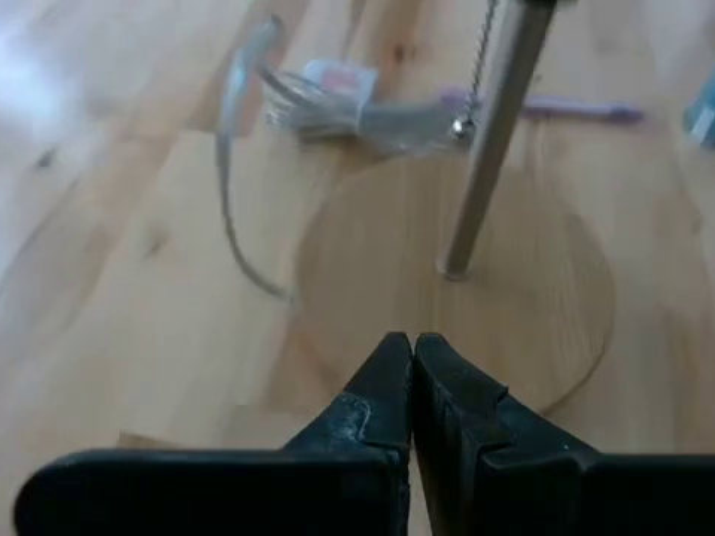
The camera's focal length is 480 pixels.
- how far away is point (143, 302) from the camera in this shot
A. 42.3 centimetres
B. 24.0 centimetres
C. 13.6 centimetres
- B
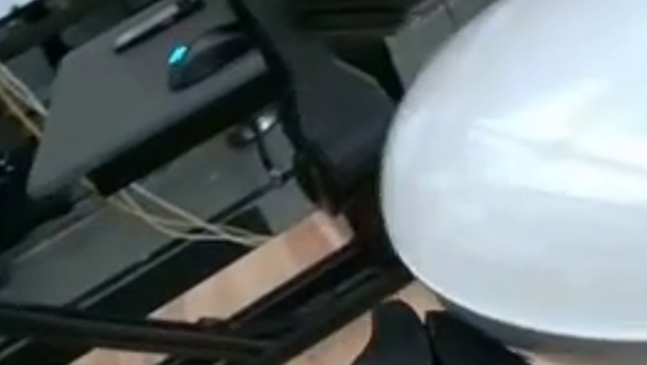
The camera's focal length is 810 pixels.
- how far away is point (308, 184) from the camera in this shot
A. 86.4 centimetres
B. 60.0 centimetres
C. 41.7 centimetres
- B
